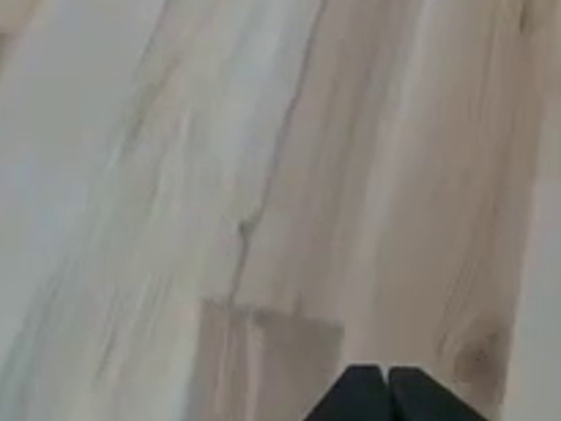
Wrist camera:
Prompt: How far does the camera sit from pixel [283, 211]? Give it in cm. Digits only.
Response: 26.0

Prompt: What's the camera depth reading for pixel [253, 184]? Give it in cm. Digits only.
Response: 26.6

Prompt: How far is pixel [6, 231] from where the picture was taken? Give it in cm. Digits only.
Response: 26.4

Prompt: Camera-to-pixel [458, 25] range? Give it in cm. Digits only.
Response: 29.5

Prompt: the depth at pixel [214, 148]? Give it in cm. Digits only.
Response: 27.5

